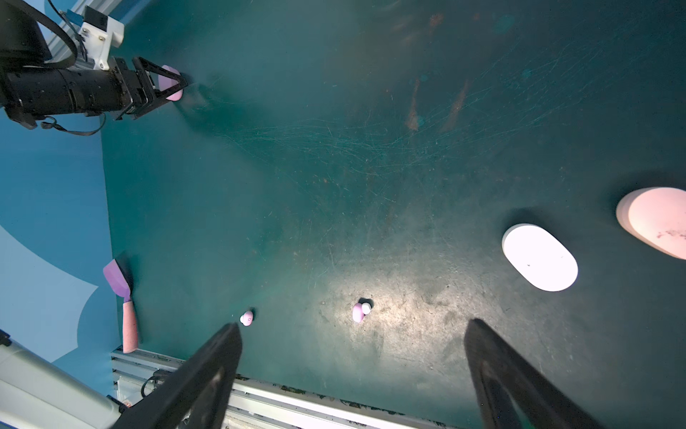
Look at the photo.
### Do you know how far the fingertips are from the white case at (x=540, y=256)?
approx. 0.209 m

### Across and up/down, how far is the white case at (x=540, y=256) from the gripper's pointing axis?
0.174 m right, 0.053 m down

